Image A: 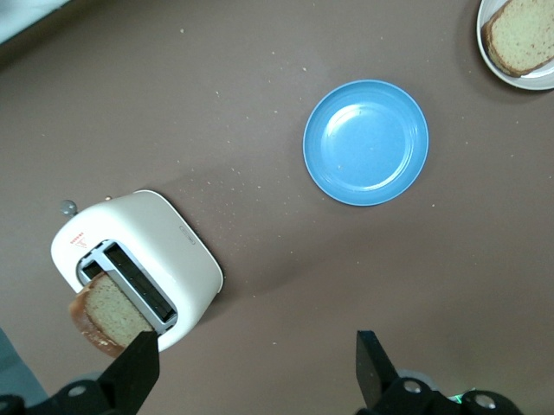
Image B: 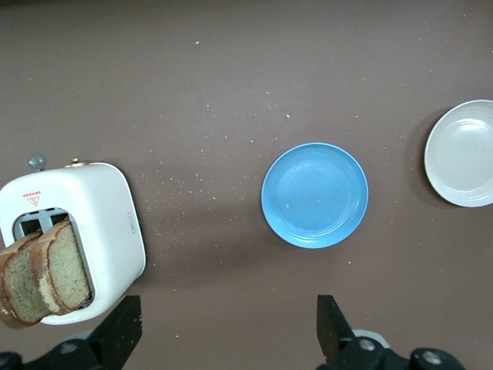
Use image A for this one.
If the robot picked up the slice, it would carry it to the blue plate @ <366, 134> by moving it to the right in the frame.
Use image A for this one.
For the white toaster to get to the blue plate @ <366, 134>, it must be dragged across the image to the right.
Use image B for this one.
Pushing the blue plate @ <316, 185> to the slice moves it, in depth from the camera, closer
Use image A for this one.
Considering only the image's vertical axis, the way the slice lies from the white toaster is down.
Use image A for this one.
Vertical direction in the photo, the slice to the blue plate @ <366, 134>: up.
